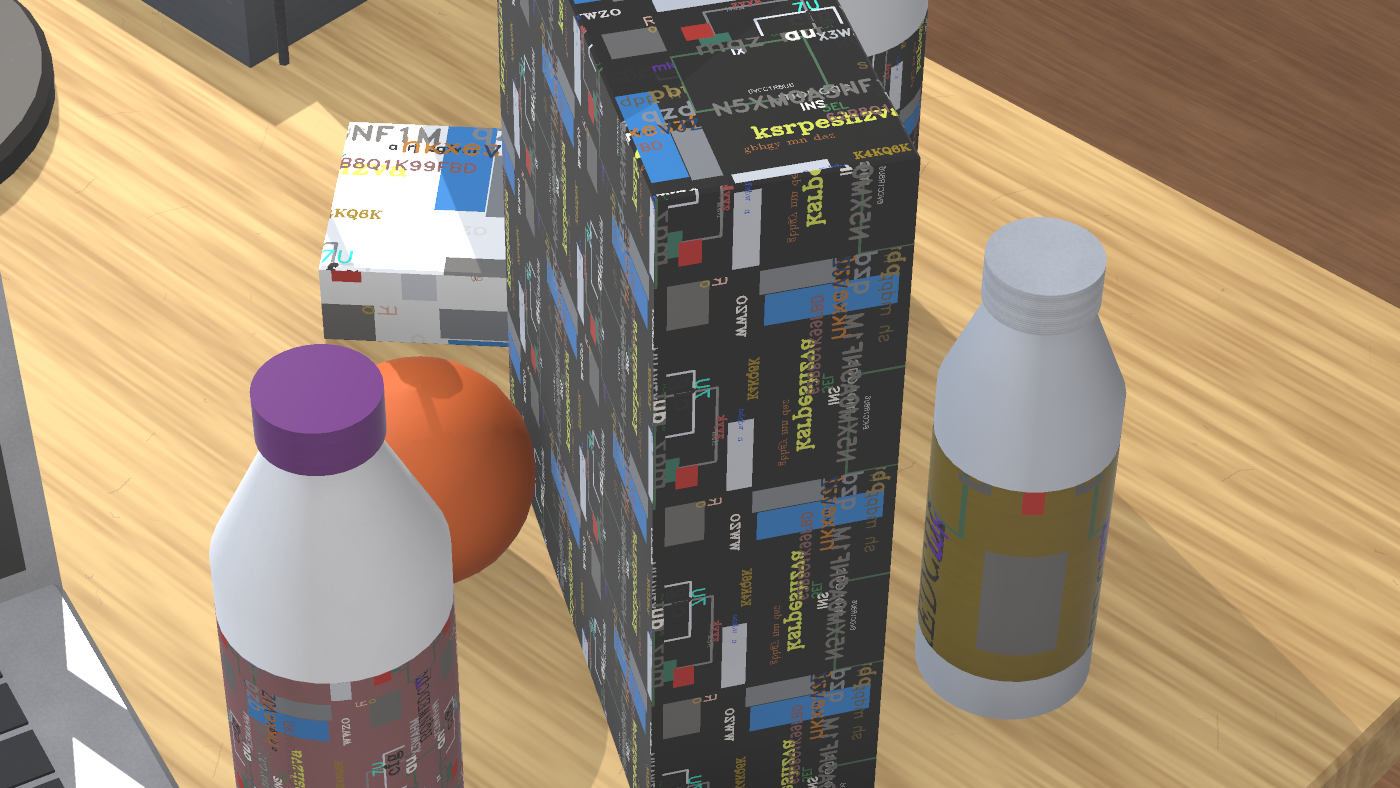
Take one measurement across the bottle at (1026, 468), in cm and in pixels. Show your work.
Actual size: about 4.7 cm
Edge pixels: (930, 456), (1114, 479)
Size in the image = sqrt((1114 - 930)^2 + (479 - 456)^2) = 185 px
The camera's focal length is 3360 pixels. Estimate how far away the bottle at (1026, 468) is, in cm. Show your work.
Depth = focal length * actual size / size in the image = 3360 * 4.7 / 185 = 85.4 cm
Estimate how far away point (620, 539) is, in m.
0.835
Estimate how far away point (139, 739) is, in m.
0.880
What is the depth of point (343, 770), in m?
0.799
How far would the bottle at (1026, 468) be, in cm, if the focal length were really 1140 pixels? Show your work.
Depth = focal length * actual size / size in the image = 1140 * 4.7 / 185 = 29.0 cm
